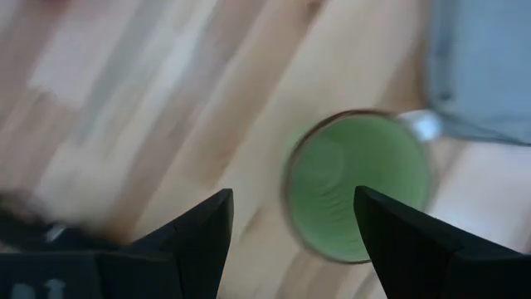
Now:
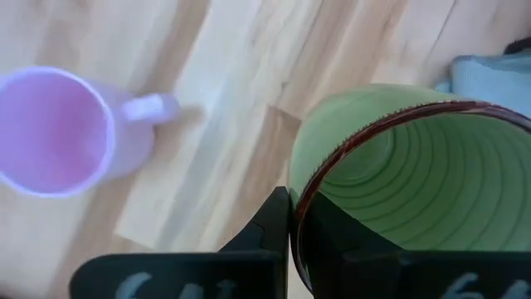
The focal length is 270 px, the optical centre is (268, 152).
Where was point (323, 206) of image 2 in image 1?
on the gripper
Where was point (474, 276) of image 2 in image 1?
on the gripper
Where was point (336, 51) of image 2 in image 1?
out of view
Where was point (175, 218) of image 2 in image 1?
[114, 71]
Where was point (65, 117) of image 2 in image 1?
out of view
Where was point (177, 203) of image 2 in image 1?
[118, 53]
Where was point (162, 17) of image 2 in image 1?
out of view
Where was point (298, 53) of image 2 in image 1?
out of view
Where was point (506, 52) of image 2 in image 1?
out of view
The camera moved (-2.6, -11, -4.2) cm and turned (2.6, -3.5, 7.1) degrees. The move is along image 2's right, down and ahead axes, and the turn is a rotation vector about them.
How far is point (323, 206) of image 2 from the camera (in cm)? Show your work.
Same point in image 1: it moves with the camera, so can't triangulate
Depth ≈ 8.5 cm
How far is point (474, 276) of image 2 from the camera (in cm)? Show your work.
Same point in image 1: it moves with the camera, so can't triangulate
Depth ≈ 3.5 cm
